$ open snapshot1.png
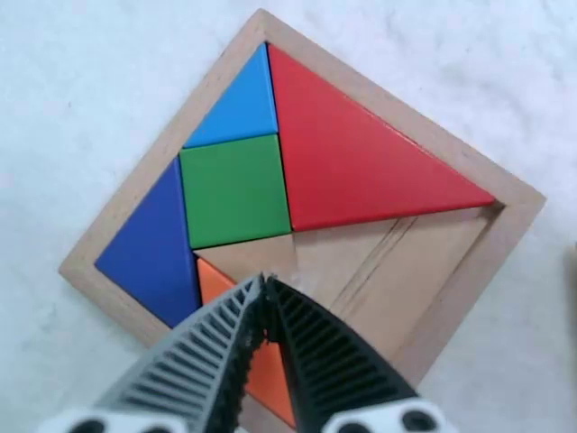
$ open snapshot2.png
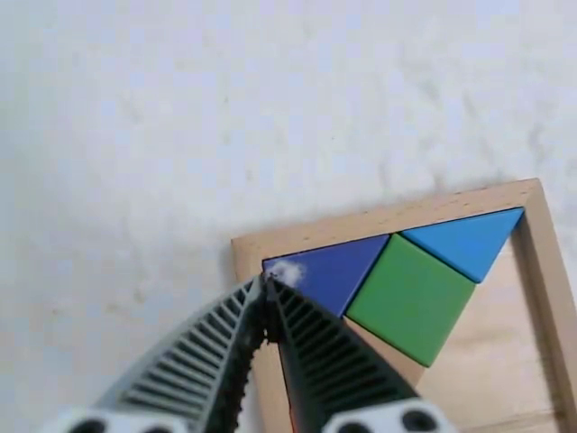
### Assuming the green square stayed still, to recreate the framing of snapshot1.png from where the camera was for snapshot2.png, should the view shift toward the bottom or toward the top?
Toward the bottom.

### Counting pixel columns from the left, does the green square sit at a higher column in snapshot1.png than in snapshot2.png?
No.

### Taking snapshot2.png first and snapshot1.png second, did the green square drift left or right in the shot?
Left.

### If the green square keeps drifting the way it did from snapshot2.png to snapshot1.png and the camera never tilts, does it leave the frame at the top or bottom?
Top.

